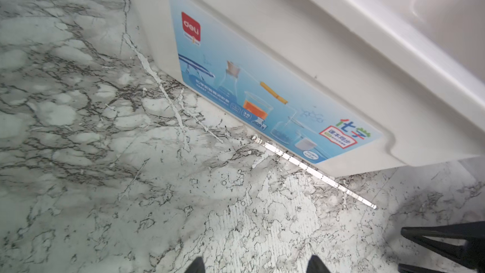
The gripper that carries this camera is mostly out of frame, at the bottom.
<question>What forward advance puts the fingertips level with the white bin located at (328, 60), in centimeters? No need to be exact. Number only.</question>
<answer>6</answer>
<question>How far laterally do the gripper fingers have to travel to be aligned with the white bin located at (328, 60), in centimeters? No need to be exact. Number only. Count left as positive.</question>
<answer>-5</answer>
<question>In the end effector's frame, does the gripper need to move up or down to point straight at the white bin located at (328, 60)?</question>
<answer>up</answer>
